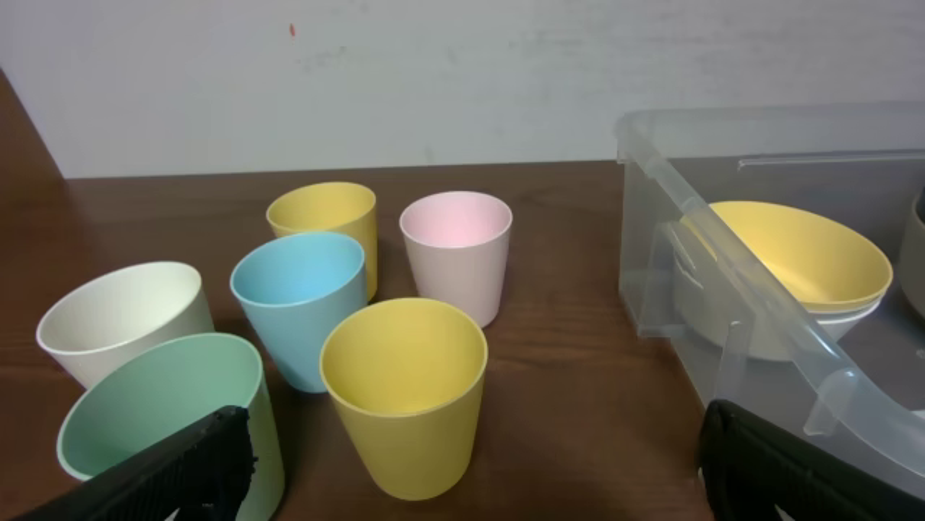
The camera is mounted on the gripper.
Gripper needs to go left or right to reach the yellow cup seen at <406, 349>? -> The answer is left.
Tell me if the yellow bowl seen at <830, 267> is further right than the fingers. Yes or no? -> yes
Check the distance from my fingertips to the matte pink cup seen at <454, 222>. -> Around 26.5 cm, I'd say.
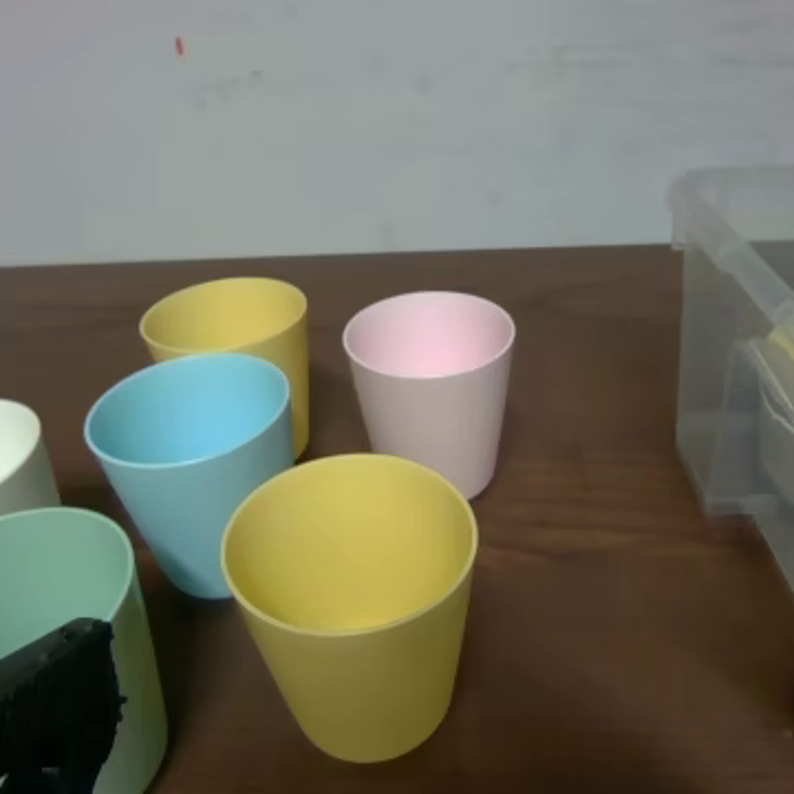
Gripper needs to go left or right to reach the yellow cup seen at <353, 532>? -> The answer is left.
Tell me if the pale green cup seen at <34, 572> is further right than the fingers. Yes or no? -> no
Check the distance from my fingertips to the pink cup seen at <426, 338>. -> Around 26.5 cm, I'd say.
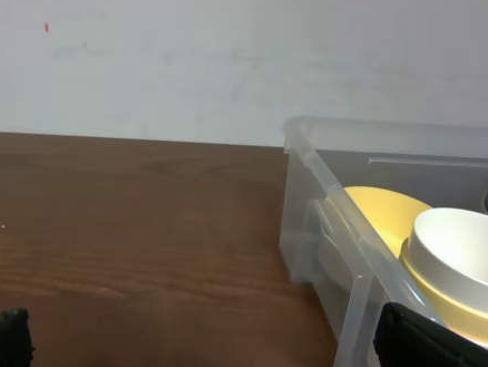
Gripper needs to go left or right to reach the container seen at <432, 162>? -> The answer is right.
